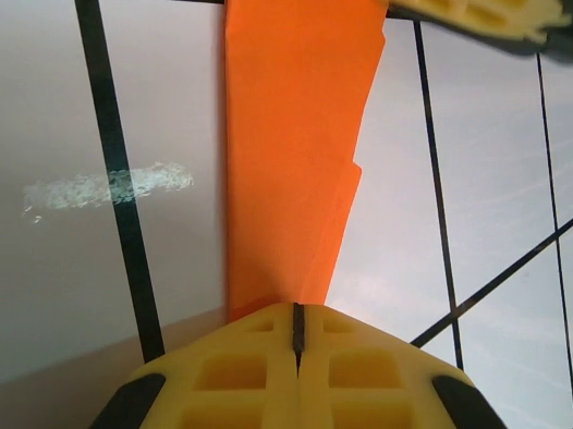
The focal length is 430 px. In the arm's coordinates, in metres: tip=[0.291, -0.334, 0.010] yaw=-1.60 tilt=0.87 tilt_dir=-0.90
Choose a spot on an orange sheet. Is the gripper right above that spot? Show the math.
Orange sheet: at (305, 39)
Where the gripper would land: (282, 321)
Offset right in the picture ≈ 0.005 m
Offset up in the picture ≈ 0.066 m
Picture right, in the arm's axes = (cos(yaw), sin(yaw)) = (cos(-1.60), sin(-1.60)) = (-0.029, -1.000)
Picture up, in the arm's axes = (-sin(yaw), cos(yaw)) = (1.000, -0.029)
Move = offset right × picture right + offset up × picture up = 0.005 × (-0.029, -1.000) + 0.066 × (1.000, -0.029) = (0.066, -0.007) m
Goal = tip + move = (0.291, -0.334) + (0.066, -0.007) = (0.357, -0.341) m
Length of the move = √(0.066² + (-0.007)²) = 0.066 m
Lined up (within 0.02 m)? 0.066 ≥ 0.02, so no
